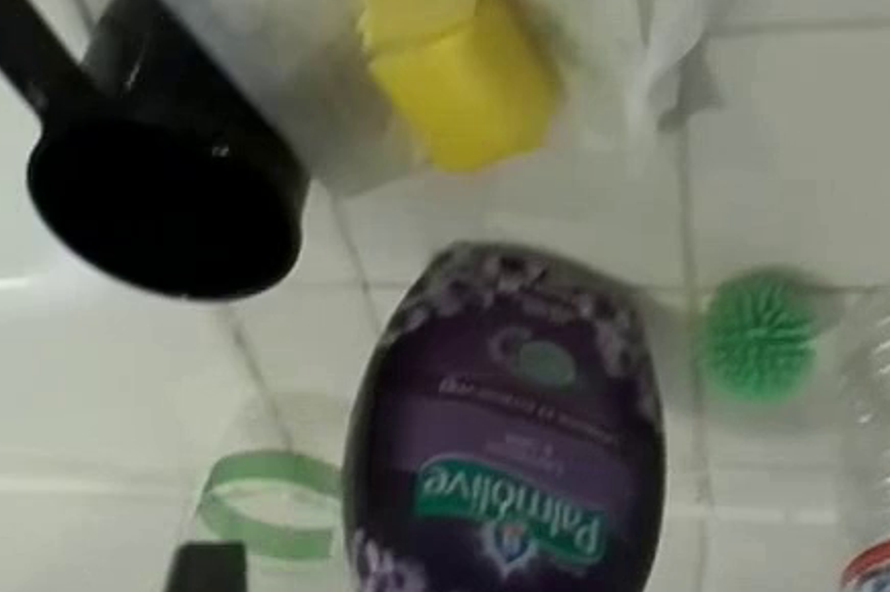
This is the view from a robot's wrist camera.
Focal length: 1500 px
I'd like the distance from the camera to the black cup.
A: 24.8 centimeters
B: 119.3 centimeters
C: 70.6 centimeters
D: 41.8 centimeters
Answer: D
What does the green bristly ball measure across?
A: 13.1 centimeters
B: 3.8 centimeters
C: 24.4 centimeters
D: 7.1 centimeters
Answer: B
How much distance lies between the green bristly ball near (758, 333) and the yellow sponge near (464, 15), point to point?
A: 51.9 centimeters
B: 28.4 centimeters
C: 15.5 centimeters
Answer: C
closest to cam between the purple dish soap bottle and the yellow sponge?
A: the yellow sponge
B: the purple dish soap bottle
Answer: A
